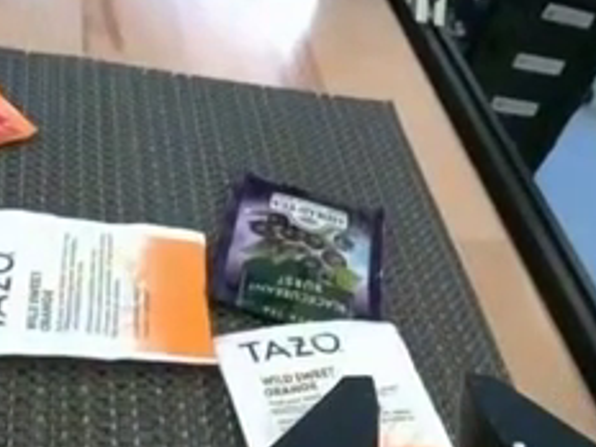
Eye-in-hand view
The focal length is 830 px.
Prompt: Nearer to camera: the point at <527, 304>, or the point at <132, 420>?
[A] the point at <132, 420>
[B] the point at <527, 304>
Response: A

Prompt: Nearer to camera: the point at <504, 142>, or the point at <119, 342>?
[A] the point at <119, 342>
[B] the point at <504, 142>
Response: A

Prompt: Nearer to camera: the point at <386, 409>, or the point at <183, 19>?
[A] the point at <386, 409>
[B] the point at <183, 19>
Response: A

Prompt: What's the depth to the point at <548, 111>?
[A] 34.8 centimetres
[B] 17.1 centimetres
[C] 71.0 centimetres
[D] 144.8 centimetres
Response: C

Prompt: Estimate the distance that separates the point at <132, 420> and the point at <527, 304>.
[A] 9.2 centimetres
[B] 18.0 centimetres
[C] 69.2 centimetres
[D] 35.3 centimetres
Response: B

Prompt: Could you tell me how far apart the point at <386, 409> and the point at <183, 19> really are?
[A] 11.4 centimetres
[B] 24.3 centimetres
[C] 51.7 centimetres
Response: B

